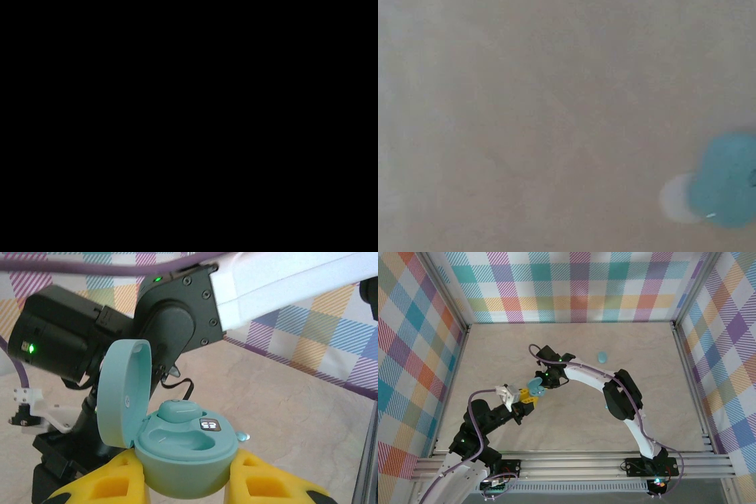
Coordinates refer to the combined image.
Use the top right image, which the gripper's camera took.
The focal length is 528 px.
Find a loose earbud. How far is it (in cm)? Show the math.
Position in the image: (732, 177)
Opposite edges: (701, 162), (754, 219)
Span in the image = √((754 - 701)² + (219 - 162)²) = 78 px
True span ≈ 1.7 cm
Distance from the camera = focal length × true span / span in the image = 528 × 1.7 / 78 = 11.5 cm
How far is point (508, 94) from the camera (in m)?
0.155
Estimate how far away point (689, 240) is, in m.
0.135
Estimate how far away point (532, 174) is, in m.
0.157
